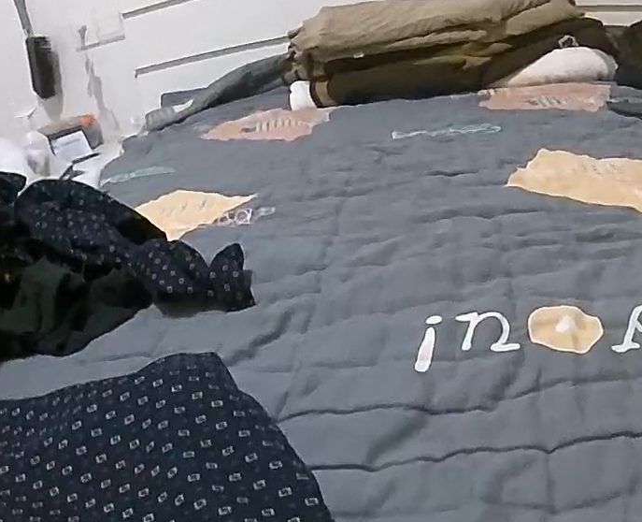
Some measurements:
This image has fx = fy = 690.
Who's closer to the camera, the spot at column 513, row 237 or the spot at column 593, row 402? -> spot at column 593, row 402
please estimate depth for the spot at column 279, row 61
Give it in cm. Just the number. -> 166.3
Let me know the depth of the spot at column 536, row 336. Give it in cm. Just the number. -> 47.6
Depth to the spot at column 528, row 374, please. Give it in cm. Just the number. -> 43.4
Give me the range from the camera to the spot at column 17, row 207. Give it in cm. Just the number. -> 70.2
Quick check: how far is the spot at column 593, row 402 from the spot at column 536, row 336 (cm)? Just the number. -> 8.6
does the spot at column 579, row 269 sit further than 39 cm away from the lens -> yes
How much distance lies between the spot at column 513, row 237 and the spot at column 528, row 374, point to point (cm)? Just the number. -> 24.4
